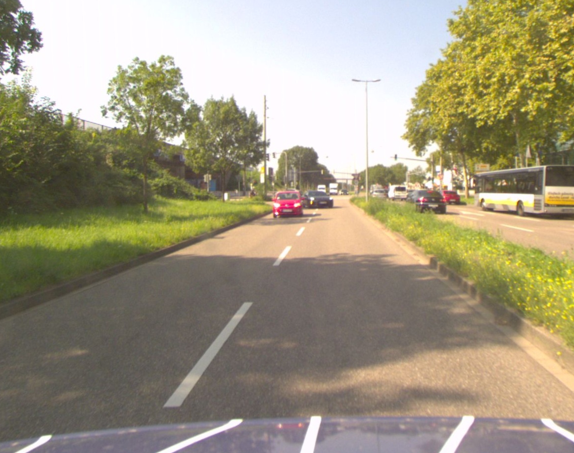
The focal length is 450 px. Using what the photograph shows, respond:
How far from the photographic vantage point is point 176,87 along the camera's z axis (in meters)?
21.7

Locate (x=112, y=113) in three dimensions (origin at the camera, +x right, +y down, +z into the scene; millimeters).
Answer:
(-8210, -5421, 21755)

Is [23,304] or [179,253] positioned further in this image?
[179,253]

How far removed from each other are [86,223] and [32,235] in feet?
11.4

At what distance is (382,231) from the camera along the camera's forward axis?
16550 mm

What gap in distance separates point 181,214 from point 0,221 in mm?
9293

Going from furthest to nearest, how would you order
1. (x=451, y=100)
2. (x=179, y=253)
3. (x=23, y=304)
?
1. (x=451, y=100)
2. (x=179, y=253)
3. (x=23, y=304)

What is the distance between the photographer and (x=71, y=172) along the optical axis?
19.5 m

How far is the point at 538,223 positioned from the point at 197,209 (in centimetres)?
1830

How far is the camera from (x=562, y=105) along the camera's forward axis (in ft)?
74.2

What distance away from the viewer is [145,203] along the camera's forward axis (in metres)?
26.2

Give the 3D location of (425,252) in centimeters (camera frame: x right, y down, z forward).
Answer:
(285, 52, 903)

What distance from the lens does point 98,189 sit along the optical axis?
21.6 m

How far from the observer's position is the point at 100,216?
19035 millimetres

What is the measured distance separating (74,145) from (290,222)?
35.1ft

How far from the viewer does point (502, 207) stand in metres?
26.5

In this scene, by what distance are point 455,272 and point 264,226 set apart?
1348cm

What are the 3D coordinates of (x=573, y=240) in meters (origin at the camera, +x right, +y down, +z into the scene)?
(8.93, 0.41, 13.43)

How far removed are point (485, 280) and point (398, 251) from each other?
5.71 metres

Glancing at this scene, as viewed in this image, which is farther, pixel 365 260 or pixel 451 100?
pixel 451 100

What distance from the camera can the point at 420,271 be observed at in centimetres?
880

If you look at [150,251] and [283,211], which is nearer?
[150,251]

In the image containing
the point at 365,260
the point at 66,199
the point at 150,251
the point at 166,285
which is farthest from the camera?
the point at 66,199
